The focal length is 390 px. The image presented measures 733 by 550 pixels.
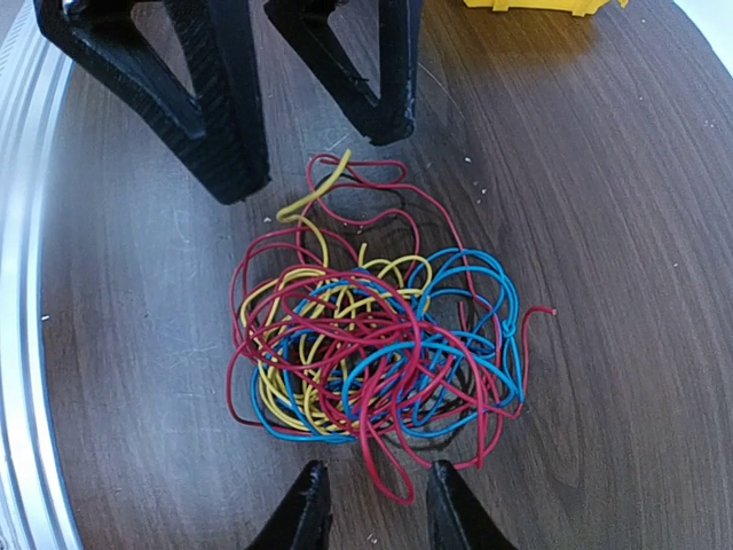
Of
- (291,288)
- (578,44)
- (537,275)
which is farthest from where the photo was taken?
(578,44)

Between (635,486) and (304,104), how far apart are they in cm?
30.6

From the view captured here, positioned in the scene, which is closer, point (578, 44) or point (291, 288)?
point (291, 288)

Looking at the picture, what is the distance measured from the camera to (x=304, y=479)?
8.0 cm

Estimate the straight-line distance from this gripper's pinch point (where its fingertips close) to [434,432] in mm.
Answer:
87

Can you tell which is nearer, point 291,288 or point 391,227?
point 291,288

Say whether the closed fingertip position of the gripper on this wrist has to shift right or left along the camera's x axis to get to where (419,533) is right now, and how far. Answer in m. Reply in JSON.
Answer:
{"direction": "right", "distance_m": 0.022}

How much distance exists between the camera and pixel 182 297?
18.5 centimetres

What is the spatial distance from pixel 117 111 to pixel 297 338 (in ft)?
0.68

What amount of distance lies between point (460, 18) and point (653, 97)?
7.17 inches

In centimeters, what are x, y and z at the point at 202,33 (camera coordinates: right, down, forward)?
(-2.9, -4.1, 5.4)

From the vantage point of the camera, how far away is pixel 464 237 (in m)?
0.20

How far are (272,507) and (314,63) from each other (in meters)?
0.19

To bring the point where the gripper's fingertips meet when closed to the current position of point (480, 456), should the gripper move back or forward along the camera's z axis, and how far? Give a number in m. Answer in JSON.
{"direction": "forward", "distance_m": 0.061}

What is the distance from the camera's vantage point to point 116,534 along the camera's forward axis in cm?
14.5

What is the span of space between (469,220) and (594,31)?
25.8 centimetres

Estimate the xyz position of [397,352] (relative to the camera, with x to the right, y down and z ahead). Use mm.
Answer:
(11, 33, 158)

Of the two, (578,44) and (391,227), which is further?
(578,44)

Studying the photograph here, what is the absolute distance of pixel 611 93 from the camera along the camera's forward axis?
0.25 m

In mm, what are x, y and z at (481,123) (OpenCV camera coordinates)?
(69, -94, 226)

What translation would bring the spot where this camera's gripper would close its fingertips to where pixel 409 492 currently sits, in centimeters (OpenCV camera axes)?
(1.6, 5.0, 7.3)

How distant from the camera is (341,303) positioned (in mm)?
174

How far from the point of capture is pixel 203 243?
0.19m

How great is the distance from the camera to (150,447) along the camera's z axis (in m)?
0.16

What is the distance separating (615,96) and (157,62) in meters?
0.32

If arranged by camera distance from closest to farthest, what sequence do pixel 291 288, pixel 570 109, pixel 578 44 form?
pixel 291 288, pixel 570 109, pixel 578 44

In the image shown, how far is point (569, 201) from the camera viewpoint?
215 mm
